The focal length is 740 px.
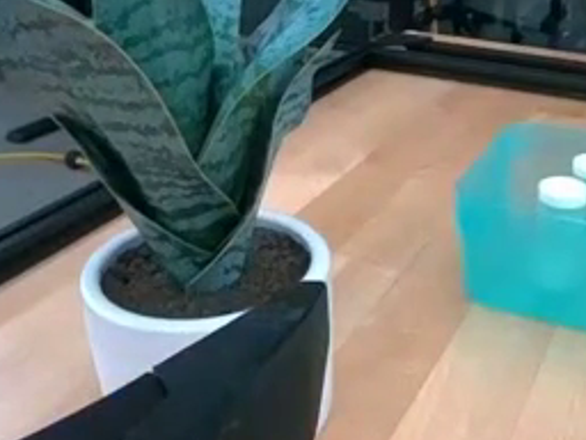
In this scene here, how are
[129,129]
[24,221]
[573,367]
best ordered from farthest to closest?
1. [24,221]
2. [573,367]
3. [129,129]

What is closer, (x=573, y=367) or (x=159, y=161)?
(x=159, y=161)

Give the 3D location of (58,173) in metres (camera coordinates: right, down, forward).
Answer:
(-0.793, -0.167, 2.783)

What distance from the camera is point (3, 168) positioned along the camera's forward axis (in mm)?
2838

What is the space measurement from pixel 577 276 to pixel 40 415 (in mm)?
263

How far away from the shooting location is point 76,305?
1.437 ft

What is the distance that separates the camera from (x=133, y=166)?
0.862 ft

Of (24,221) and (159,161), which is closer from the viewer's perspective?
(159,161)

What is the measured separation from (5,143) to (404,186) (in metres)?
2.735

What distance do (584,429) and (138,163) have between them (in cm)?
22.2

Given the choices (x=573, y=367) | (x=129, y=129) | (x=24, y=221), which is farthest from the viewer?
(x=24, y=221)

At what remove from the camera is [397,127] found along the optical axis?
0.666 metres

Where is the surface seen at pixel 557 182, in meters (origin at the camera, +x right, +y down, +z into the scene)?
(0.146, -0.021, 0.391)

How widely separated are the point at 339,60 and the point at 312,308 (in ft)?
2.393

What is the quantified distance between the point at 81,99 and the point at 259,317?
6.29 inches

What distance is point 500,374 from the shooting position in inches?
14.10

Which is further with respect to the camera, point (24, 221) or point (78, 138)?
point (24, 221)

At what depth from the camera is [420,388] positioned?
0.355 meters

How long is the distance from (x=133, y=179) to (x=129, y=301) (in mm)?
58

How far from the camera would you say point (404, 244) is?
1.566 feet

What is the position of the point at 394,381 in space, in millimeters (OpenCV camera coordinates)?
(50, 79, 362)

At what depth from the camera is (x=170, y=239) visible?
0.955ft

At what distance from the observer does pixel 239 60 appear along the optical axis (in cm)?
28.2
